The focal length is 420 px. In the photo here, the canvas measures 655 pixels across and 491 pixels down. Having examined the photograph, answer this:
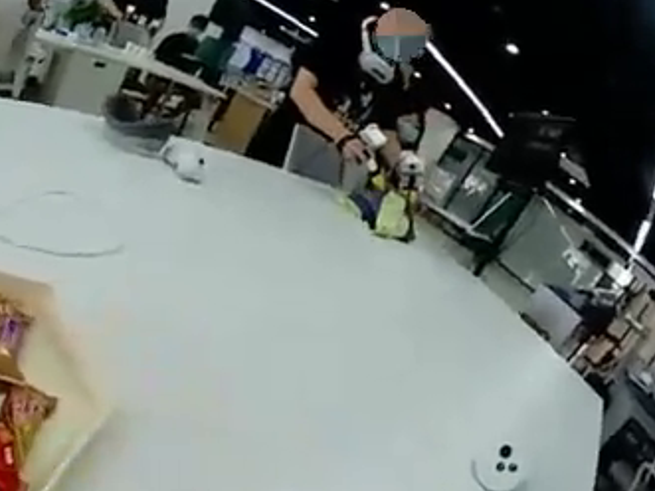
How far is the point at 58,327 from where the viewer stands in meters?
0.250

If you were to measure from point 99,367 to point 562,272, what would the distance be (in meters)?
6.182

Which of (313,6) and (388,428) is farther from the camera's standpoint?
(313,6)

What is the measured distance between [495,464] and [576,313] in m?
4.811

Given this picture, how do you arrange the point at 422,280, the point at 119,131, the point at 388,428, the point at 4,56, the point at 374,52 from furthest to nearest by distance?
the point at 4,56 > the point at 374,52 > the point at 422,280 > the point at 119,131 > the point at 388,428

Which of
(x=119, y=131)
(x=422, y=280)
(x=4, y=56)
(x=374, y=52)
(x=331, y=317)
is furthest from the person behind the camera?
(x=4, y=56)

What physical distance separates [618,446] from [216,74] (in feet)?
13.955

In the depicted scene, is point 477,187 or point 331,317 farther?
point 477,187

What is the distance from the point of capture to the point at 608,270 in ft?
16.488

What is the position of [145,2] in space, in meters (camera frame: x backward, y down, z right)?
(-3.050, -2.254, -1.556)

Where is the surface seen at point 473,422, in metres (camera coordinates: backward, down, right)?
(-0.506, 0.232, 0.202)

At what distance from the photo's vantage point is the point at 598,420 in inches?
35.85

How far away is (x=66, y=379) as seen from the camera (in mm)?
230

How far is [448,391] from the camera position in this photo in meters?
0.552

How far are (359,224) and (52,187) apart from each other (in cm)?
84.4

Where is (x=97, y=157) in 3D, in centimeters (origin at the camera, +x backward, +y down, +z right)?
(-61.9, -16.2, -37.8)

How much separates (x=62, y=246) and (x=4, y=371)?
20.1 centimetres

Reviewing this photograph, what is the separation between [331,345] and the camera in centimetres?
48.7

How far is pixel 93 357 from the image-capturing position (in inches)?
10.68

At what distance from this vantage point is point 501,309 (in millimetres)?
1323

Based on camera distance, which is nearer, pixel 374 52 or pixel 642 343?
pixel 374 52

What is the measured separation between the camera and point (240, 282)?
507mm

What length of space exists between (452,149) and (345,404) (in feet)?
19.800
